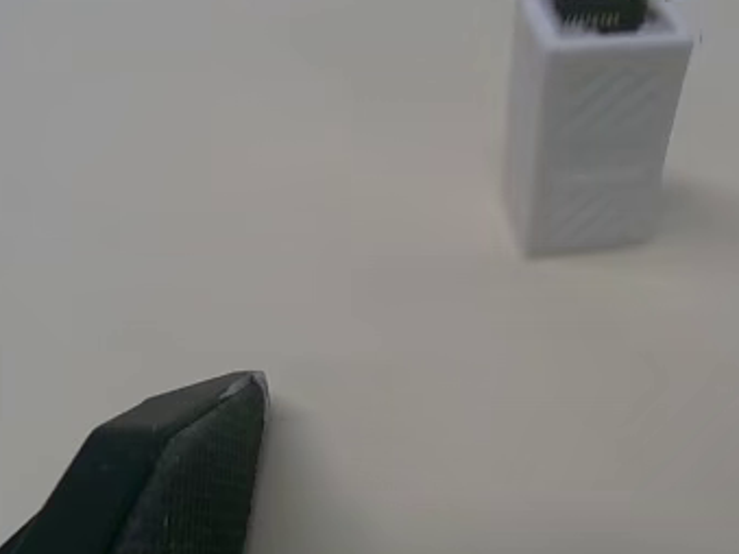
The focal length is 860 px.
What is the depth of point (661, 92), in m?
0.100
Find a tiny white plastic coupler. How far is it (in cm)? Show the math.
Position in the image: (594, 114)
Endpoints: (506, 112), (673, 124)
Span in pixels = √((673 - 506)² + (124 - 112)²) = 167 px
True span ≈ 2.1 cm
Depth = focal length · true span / span in pixels = 860 · 2.1 / 167 = 10.8 cm
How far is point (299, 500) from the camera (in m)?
0.095
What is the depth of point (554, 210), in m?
0.111
